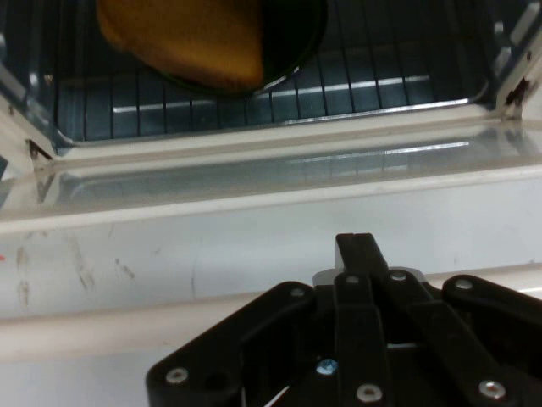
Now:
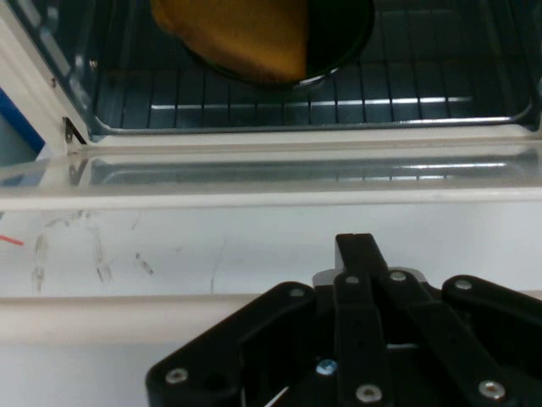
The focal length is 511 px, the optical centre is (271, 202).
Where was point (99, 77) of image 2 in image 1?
[56, 89]
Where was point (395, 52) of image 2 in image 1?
[351, 32]
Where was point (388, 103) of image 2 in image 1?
[348, 92]
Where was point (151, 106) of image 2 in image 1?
[112, 110]
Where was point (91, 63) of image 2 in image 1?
[46, 77]
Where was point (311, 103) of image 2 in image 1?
[272, 94]
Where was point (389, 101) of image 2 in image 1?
[349, 89]
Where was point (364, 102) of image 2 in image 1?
[324, 90]
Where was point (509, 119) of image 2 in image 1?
[467, 101]
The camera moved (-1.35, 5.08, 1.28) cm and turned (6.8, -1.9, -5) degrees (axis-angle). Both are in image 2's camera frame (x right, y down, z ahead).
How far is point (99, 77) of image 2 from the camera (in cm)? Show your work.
In image 1: (56, 89)
Lens distortion: small
Corrected for the turn = (56, 89) rotated by (-6.8, 1.9, 5) degrees = (88, 135)
Parallax in y = 135 - 77 = 58 px
Pixels from centre = 135 - 202 = -67 px
Depth = (focal length × move down - pixels from centre × move ahead) / parallax = (511 × 5.08 - (-67) × 1.28) / 58 = (2595.88 - (-85.76)) / 58 = 2681.64 / 58 = 46.2 cm
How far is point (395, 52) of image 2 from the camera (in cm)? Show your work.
In image 1: (351, 32)
Lens distortion: small
Corrected for the turn = (351, 32) rotated by (-6.8, 1.9, 5) degrees = (377, 104)
Parallax in y = 104 - 52 = 52 px
Pixels from centre = 104 - 202 = -98 px
Depth = (focal length × move down - pixels from centre × move ahead) / parallax = (511 × 5.08 - (-98) × 1.28) / 52 = (2595.88 - (-125.44)) / 52 = 2721.32 / 52 = 52.3 cm
